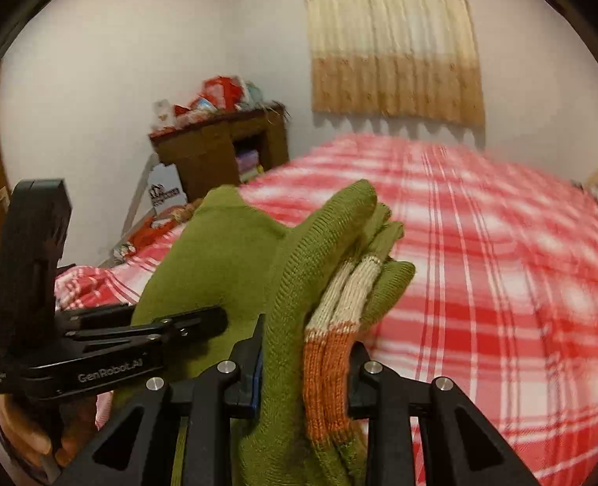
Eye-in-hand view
> From the camera, how far is the green garment at pixel 216,256? Give it in centimetres. No need to be exact.
approx. 16 centimetres
> How far does pixel 363,160 lie from the point of view of this shot? Give it in centimetres. No need to be exact.
approx. 71 centimetres
> Given 10 centimetres, is pixel 225,277 nearer the camera than that? True or false?
false
> Camera-to-pixel 146,184 range? Give it in centimetres. No need to be exact.
approx. 158 centimetres
